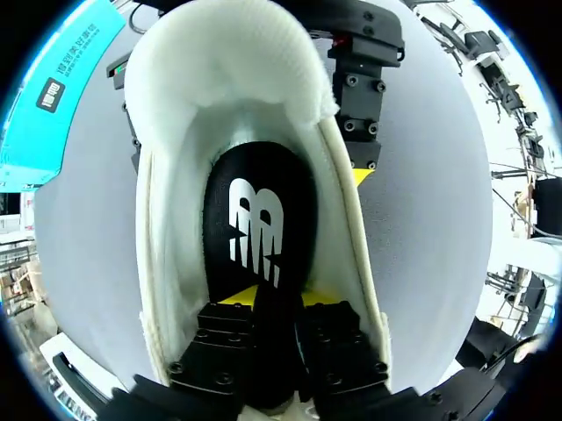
From the lens, the surface at (431, 251) is about 0.14 m away.
The surface at (364, 140) is at a depth of 0.07 m.
Taking depth into account, the surface at (431, 251) and the surface at (255, 211) are 0.17 m apart.
The straight-line distance between the surface at (381, 293) and the surface at (420, 211) is 0.08 m.
